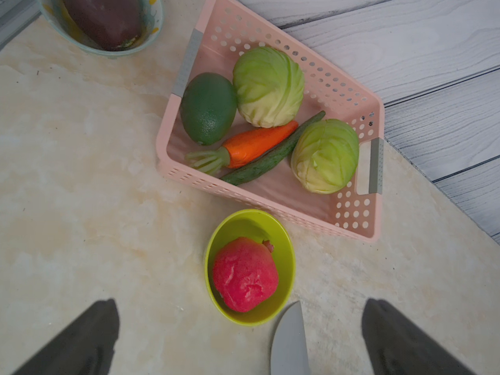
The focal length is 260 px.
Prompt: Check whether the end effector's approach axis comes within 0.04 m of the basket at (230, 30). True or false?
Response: false

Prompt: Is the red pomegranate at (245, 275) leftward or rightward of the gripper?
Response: Right, as far as I can tell.

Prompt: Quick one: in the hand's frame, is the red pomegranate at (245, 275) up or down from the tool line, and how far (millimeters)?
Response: It's 127 mm down in the gripper's frame.

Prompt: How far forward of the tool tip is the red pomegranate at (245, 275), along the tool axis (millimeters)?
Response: About 117 mm along the axis.

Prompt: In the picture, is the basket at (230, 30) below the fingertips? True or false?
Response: False.

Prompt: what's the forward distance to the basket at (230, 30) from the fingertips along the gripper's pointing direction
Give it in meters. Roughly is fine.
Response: Roughly 0.31 m.

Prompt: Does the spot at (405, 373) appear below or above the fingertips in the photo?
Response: The spot at (405, 373) appears below the fingertips in the photo.

